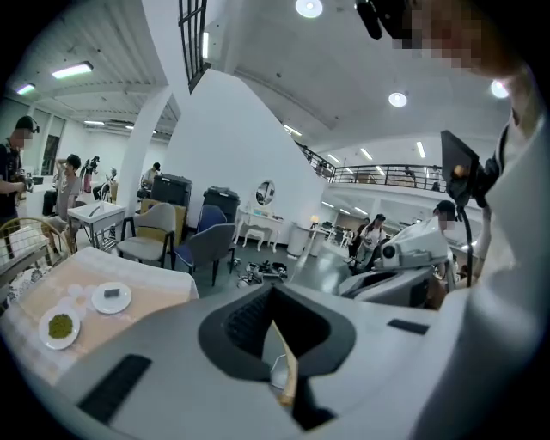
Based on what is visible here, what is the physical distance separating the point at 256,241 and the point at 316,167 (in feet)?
13.803

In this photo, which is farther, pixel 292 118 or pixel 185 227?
pixel 292 118

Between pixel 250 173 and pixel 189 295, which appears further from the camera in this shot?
pixel 250 173

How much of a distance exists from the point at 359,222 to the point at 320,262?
3.503m

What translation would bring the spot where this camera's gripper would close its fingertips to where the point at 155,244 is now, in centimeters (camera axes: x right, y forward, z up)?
(-107.6, 83.9, -16.6)

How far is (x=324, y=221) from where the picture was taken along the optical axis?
5927mm

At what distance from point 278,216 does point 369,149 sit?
598.9 centimetres

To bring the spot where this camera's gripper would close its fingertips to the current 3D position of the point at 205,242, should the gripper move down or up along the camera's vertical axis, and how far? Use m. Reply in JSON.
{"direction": "down", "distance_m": 0.117}

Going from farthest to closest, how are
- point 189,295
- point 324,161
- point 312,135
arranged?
point 312,135 > point 324,161 > point 189,295

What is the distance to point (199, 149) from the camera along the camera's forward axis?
7.093ft

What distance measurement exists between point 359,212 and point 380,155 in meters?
3.037

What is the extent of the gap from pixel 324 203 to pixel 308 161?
3.001m

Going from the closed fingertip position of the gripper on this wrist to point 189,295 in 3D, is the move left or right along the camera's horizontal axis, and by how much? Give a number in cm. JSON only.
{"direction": "left", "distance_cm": 34.7}

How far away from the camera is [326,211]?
5.865 meters

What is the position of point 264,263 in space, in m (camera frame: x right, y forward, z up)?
(-0.140, 2.206, -0.751)

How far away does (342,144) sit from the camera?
4854 mm

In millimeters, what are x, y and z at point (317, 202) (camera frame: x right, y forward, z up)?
(1298, 3585, 526)

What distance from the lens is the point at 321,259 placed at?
11.252 ft

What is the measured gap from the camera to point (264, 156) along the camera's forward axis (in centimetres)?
271.7

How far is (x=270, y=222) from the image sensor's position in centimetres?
274.7

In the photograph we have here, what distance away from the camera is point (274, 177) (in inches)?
115.24

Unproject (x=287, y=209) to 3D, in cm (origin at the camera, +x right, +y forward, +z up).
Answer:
(38.2, 323.2, 28.8)

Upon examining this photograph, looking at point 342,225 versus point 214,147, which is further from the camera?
point 342,225

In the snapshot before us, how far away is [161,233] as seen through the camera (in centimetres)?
113.5

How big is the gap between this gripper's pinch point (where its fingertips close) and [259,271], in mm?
1917

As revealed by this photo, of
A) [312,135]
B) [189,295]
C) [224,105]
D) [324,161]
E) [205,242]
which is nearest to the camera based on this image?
[189,295]

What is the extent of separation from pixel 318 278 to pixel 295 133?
22.045 ft
